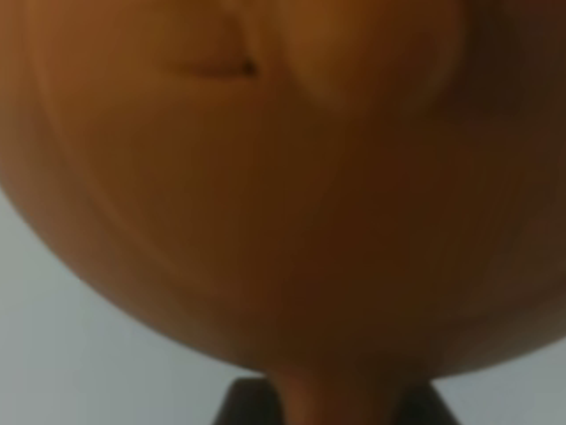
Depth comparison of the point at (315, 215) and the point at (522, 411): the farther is the point at (522, 411).
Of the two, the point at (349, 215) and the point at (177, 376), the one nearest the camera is the point at (349, 215).
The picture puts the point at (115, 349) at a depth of 16.4 inches.
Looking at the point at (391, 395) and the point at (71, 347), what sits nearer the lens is the point at (391, 395).
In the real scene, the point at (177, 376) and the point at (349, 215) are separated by 13.2 inches, point to point.
